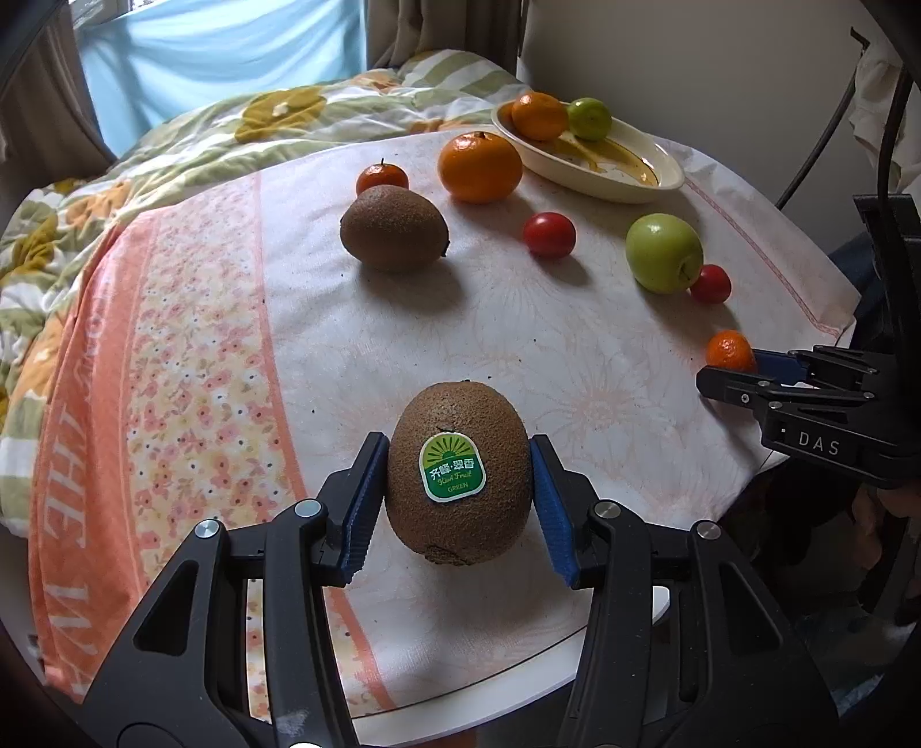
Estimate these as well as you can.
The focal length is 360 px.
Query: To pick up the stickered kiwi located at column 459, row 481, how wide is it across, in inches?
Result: 1.7 in
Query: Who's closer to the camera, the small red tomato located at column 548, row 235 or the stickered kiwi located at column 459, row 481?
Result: the stickered kiwi
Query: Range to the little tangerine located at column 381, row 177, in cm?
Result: 21.3 cm
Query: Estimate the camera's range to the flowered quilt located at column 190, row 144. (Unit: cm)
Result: 62.9 cm
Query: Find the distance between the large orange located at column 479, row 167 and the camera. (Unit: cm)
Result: 21.2 cm
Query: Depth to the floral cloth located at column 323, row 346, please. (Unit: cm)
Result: 17.2 cm
